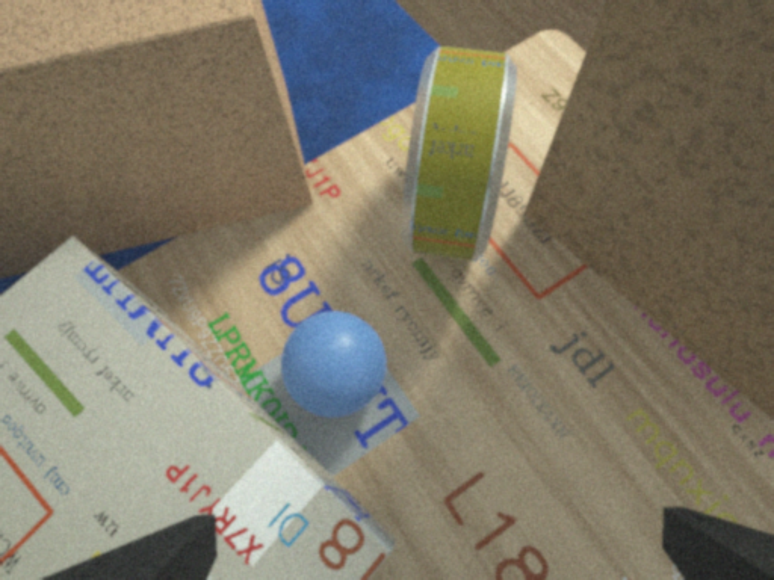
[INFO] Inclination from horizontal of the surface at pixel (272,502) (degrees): 0 degrees
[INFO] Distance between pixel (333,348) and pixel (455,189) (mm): 73 mm
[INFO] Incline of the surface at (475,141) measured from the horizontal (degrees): 28 degrees
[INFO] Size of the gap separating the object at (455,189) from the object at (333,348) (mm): 36 mm
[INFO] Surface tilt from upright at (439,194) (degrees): 36 degrees
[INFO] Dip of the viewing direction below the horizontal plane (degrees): 68 degrees
